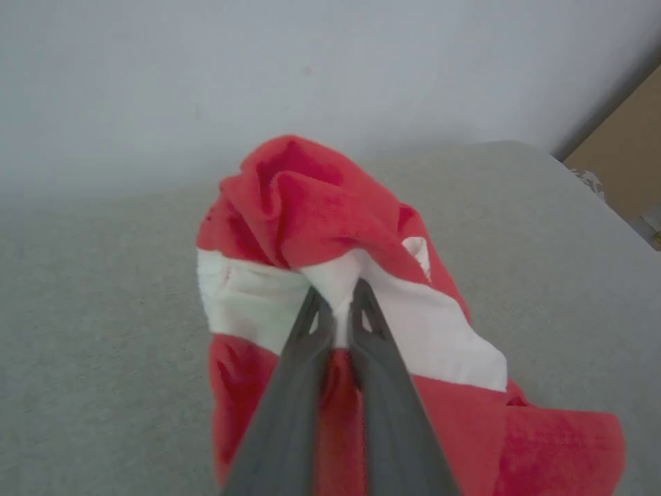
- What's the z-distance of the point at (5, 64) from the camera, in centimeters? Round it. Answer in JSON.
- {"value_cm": 26}
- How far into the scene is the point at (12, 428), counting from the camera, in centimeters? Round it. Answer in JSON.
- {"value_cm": 17}
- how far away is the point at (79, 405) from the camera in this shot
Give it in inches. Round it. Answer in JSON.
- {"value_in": 7}
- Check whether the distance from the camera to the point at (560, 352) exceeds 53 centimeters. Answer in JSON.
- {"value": false}
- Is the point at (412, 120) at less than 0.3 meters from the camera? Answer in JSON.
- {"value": false}
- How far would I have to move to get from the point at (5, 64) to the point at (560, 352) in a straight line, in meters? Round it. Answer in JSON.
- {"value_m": 0.51}
